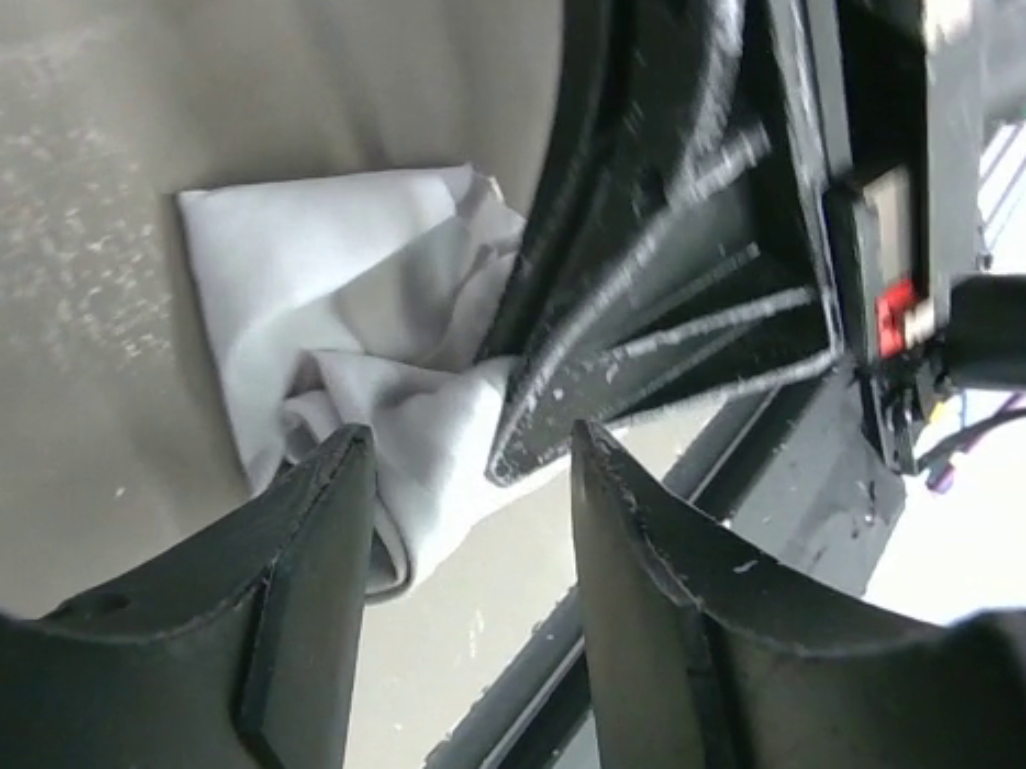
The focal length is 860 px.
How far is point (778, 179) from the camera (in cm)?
14.7
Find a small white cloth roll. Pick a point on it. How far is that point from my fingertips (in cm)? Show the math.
Where the fingertips would meet: pixel (469, 444), depth ≈ 14.9 cm
Small white cloth roll: pixel (348, 288), depth ≈ 18.6 cm
Forward = object depth - fingertip depth = 18.6 - 14.9 = 3.7 cm
Right of the fingertips ≈ -2.6 cm
Down from the fingertips ≈ -2.9 cm
Distance = sqrt(forward^2 + right^2 + down^2) = sqrt(3.7^2 + (-2.6)^2 + (-2.9)^2) = 5.4 cm
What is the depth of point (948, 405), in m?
0.47
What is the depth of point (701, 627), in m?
0.07
